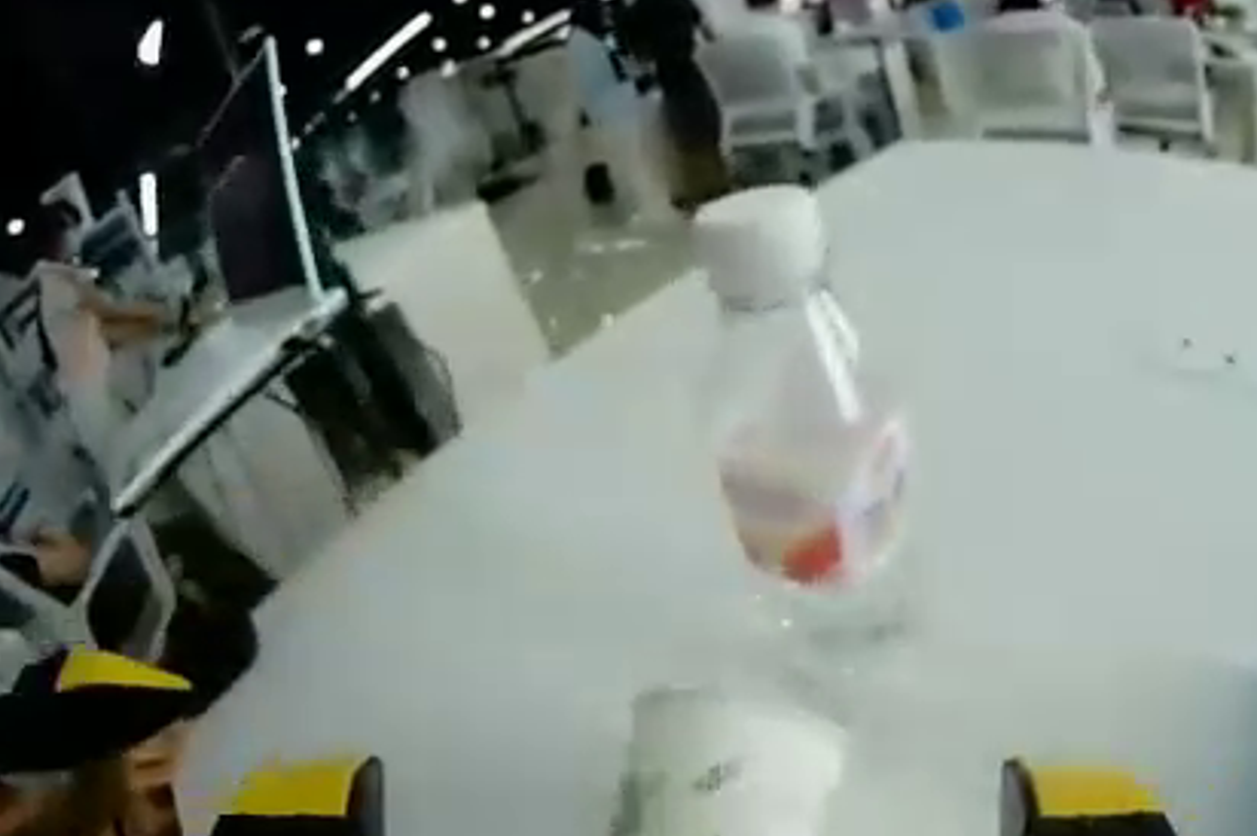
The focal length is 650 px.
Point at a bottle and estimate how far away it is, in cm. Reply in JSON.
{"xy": [810, 437], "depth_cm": 16.8}
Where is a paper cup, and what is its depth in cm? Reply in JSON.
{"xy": [727, 773], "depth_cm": 15.7}
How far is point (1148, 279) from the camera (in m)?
0.394
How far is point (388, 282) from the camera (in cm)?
164.4
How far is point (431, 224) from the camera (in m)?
1.812
